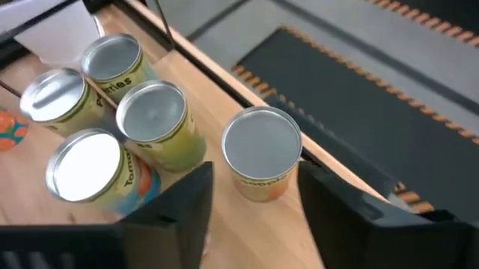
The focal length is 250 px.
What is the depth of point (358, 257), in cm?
6.3
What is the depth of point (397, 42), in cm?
137.7
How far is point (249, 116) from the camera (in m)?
0.202
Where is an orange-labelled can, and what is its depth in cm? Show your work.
Location: (261, 149)
Edge pixels: (222, 154), (300, 154)
Apparent size = 300 - 222 = 78 px
True size ~ 6.1 cm
Distance from the camera = focal length * true size / apparent size = 250 * 6.1 / 78 = 19.6 cm
